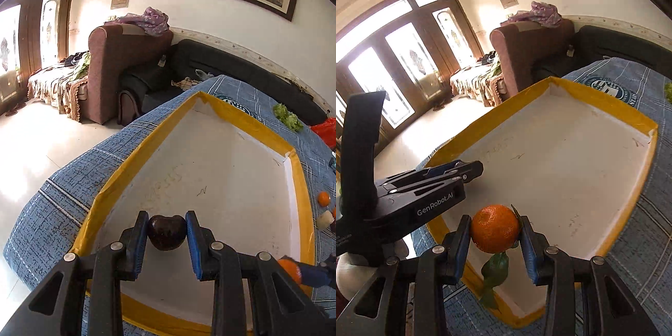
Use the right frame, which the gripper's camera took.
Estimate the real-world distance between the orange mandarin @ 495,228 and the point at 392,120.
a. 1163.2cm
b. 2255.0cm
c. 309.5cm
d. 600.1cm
c.
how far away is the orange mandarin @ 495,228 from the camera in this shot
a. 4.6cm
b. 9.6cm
b.
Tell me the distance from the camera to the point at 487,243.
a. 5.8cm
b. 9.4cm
b.
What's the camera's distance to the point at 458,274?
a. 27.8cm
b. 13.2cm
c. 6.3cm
c.
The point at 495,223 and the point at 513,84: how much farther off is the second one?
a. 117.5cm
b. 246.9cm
a.
